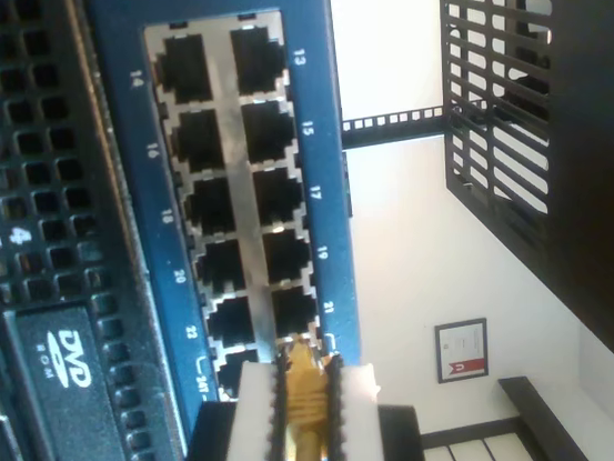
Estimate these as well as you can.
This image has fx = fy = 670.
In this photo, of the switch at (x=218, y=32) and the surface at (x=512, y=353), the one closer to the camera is the switch at (x=218, y=32).
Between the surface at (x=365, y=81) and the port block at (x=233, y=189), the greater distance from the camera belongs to the surface at (x=365, y=81).
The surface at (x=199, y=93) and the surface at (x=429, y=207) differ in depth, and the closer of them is the surface at (x=199, y=93).
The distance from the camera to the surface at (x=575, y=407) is 4.25m.
